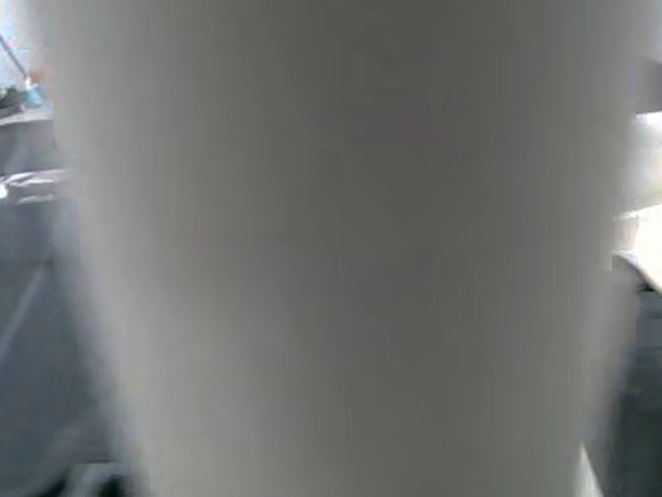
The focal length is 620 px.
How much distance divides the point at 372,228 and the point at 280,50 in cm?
1.3

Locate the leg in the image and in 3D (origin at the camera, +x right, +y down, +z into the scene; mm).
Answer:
(346, 207), at (1, -3, 41)

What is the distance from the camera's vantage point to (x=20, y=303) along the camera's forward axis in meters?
0.45

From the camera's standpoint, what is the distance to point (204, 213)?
0.141 ft

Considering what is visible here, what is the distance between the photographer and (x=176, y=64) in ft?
0.13

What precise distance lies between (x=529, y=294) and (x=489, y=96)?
0.02 meters

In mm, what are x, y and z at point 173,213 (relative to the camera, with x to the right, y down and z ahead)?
(-11, -3, 44)

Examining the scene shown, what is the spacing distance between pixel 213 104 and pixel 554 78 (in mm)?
22

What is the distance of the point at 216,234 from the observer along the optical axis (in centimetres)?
4.4

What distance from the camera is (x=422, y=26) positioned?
0.117 feet

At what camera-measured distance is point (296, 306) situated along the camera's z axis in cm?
4.5

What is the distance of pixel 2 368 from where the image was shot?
38.5 centimetres

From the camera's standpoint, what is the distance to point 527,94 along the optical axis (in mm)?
38

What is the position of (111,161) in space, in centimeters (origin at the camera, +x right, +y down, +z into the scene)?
(-1.6, -0.6, 4.5)
